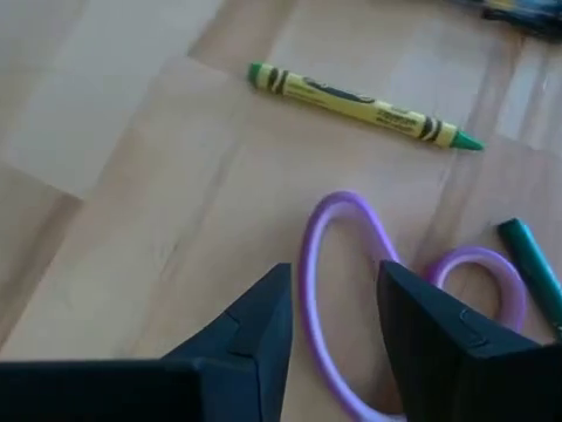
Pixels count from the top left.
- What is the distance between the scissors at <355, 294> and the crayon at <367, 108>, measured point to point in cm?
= 6.9
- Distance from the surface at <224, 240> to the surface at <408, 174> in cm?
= 7.3
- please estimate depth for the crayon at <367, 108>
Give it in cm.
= 14.1
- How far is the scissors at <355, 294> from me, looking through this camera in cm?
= 13.3
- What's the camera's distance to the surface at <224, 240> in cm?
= 13.9
